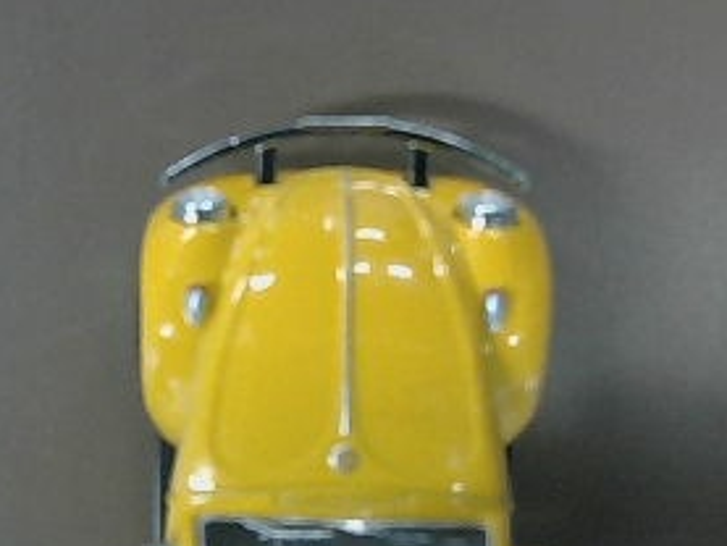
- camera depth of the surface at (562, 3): 162mm
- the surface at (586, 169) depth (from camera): 166mm
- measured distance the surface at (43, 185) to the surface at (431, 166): 52mm
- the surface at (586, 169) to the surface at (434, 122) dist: 21mm
